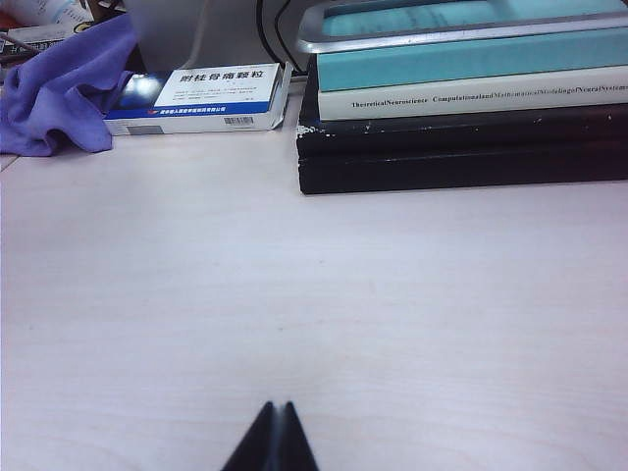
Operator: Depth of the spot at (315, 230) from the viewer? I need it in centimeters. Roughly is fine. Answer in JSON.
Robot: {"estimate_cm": 33}
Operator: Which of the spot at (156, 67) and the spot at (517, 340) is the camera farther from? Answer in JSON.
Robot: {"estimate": "spot at (156, 67)"}
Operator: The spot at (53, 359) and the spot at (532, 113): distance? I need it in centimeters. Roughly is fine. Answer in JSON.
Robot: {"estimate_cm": 36}
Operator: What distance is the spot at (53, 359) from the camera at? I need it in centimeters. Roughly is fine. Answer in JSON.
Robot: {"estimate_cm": 26}
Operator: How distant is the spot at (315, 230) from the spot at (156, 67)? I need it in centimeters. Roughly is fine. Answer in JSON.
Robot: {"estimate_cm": 39}
